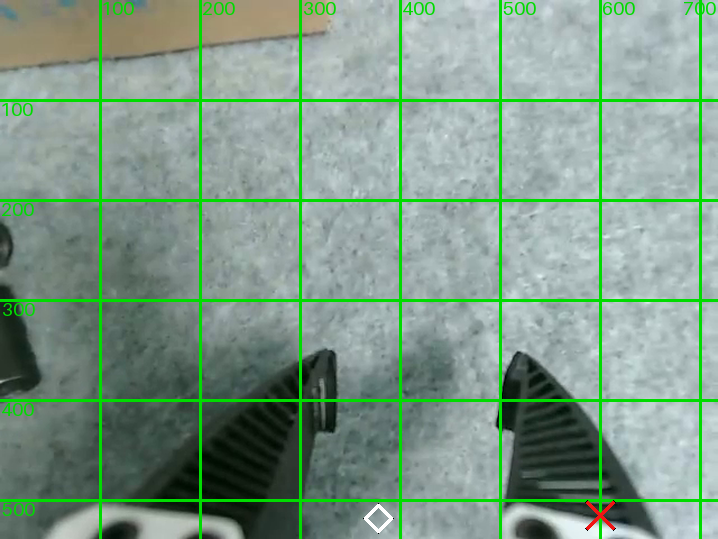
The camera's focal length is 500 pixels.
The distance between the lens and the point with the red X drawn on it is 3.2 inches.
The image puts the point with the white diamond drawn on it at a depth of 5.5 inches.
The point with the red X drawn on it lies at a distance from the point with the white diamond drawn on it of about 2.9 inches.
